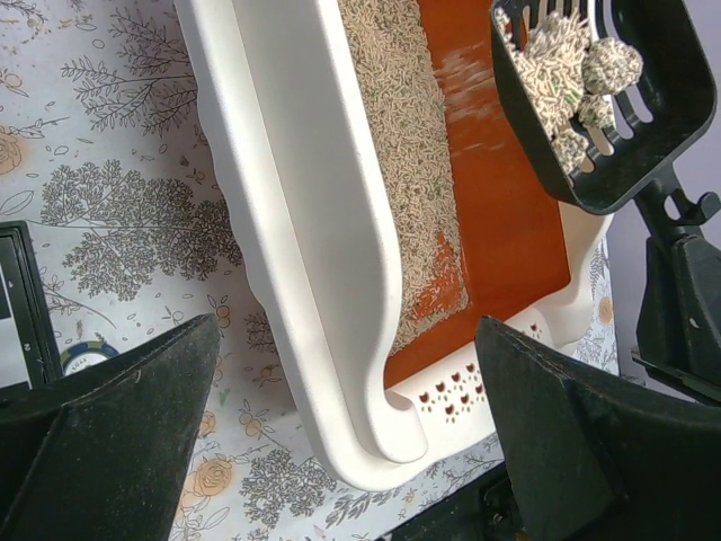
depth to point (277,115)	211 mm
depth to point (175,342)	115 mm
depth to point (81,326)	271 mm
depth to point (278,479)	344 mm
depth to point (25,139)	257 mm
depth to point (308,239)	224 mm
